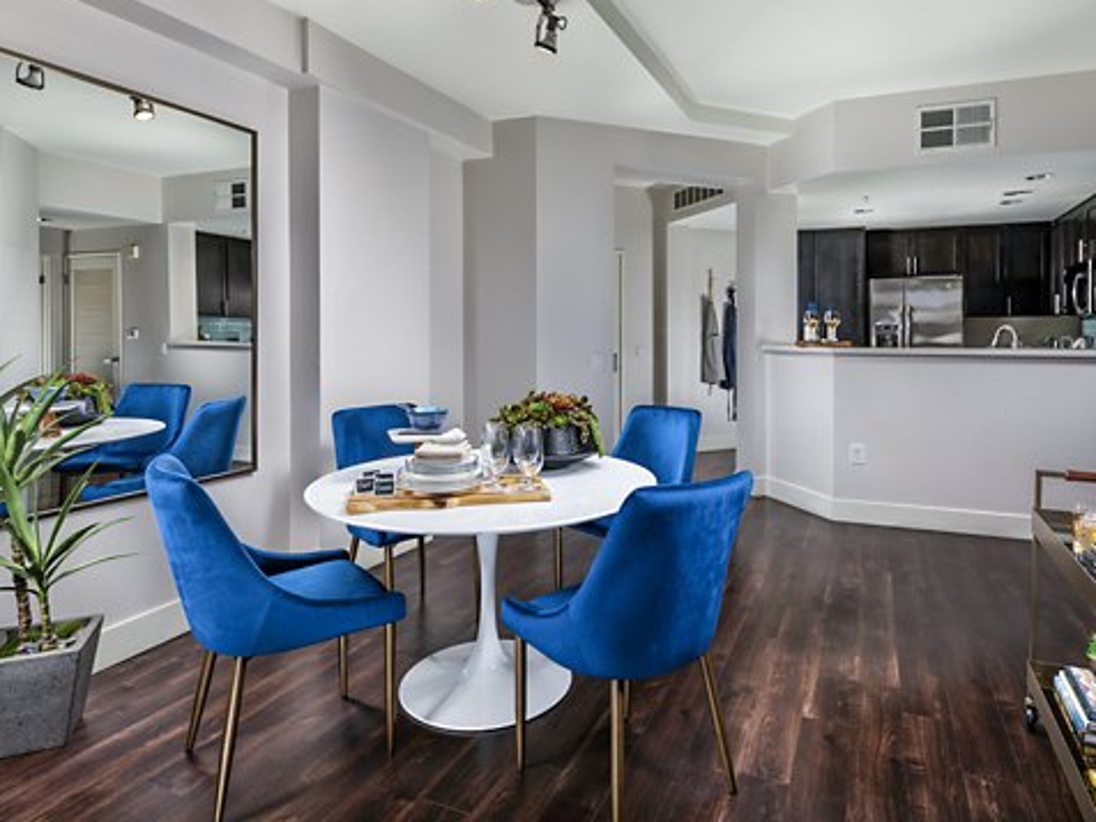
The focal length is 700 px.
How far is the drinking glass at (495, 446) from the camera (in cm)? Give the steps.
Edge pixels: (494, 419), (497, 481)
True span: about 20.3 cm
Apparent span = sqrt((497 - 494)^2 + (481 - 419)^2) = 62 px
Distance = focal length * true span / apparent span = 700 * 20.3 / 62 = 229.2 cm
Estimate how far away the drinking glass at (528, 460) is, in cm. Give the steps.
Edge pixels: (527, 423), (527, 490)
True span: about 20.2 cm
Apparent span = 490 - 423 = 67 px
Distance = focal length * true span / apparent span = 700 * 20.2 / 67 = 211.0 cm
